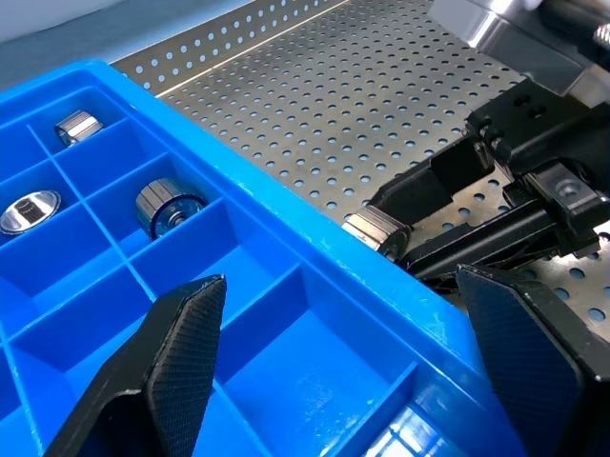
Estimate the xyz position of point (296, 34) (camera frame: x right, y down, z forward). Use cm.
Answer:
(-1.0, -20.9, 39.7)

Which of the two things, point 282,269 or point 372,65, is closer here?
point 282,269

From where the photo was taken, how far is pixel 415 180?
180 millimetres

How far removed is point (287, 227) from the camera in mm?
136

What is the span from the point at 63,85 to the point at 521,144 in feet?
0.90

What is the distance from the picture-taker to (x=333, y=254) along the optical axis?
0.12 meters

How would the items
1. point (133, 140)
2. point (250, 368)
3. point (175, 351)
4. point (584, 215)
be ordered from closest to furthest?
point (175, 351), point (584, 215), point (250, 368), point (133, 140)

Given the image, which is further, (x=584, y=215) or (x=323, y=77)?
(x=323, y=77)

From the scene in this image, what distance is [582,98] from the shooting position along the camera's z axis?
9.4 centimetres

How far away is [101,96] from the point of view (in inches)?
10.00

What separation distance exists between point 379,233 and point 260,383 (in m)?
0.08

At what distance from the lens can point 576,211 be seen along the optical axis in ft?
0.37

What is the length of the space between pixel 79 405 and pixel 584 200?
13.8 centimetres

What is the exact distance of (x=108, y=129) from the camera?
0.23m

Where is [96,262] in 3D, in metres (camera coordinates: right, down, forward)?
(-0.115, 0.017, 0.205)

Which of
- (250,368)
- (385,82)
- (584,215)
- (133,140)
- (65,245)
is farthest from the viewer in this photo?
(385,82)

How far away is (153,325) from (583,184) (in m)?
0.13

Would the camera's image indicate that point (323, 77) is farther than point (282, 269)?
Yes

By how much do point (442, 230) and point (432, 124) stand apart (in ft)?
0.34

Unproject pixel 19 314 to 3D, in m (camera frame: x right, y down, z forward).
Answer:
(-0.129, 0.038, 0.167)

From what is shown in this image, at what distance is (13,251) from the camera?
0.18m

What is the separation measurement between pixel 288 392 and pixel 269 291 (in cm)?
4.3

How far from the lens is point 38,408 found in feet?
0.40
